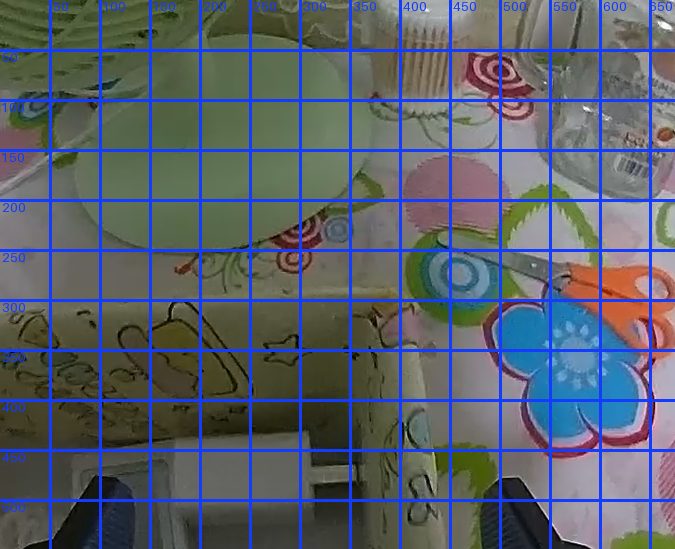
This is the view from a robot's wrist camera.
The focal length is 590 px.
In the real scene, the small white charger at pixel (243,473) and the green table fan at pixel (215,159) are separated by 18 cm, point to point.
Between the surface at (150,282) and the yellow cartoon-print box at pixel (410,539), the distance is 20 cm.
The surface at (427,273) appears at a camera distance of 28 cm.
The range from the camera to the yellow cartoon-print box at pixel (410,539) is 12 cm.
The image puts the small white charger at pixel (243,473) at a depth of 18 cm.
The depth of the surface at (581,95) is 27 cm.
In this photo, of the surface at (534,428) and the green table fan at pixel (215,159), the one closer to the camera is the surface at (534,428).
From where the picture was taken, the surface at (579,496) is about 21 cm away.
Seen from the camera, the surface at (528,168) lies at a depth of 31 cm.
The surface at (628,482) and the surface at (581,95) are 18 cm apart.
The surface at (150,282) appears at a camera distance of 28 cm.
